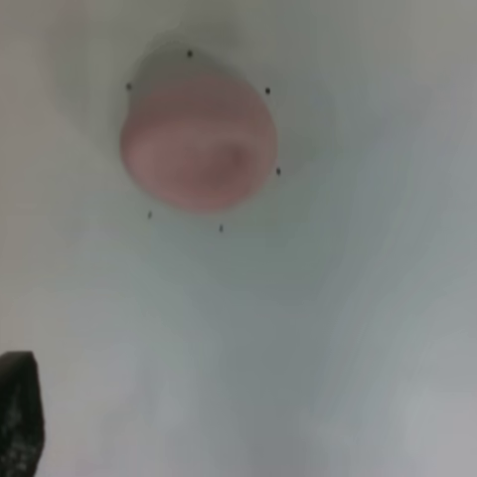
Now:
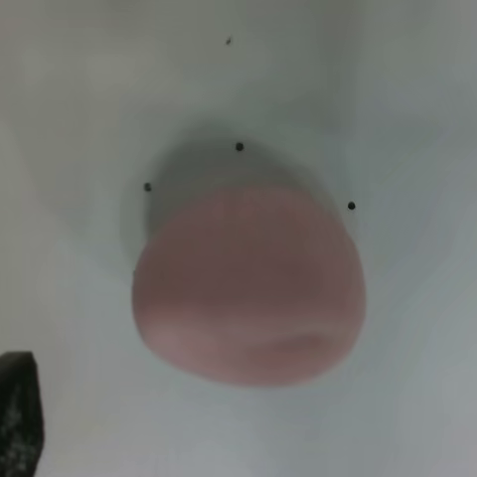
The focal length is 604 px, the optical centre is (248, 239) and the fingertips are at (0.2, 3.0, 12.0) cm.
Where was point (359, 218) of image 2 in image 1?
[274, 98]
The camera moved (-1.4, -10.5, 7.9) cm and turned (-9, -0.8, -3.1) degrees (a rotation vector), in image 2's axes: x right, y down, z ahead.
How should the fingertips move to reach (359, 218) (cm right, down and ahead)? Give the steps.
Same point in image 1: (274, 98)
Lens distortion: small
With the camera's turn undone = (274, 98) rotated by (9, 0.8, 3.1) degrees = (295, -5)
Shift in y = -5 - 218 = -223 px
Pixels from centre = -5 - 239 = -244 px
Depth = (focal length · move down - pixels from centre · move ahead) / shift = (604 · (-10.5) - (-244) · 7.9) / (-223) = (-6342 - (-1927.6)) / (-223) = -4414.4 / (-223) = 19.8 cm
Right of the camera = (x - centre x) · depth / focal length = (359 - 248) · 19.8 / 604 = 3.6 cm
Down from the camera = (y - centre y) · depth / focal length = (218 - 239) · 19.8 / 604 = -0.7 cm
Offset = (right, down, depth) - fingertips = (3.6, -0.7, 19.8) - (0.2, 3.0, 12.0) = (3.4, -3.7, 7.8) cm
If I closed now, would that point be between the fingertips? no
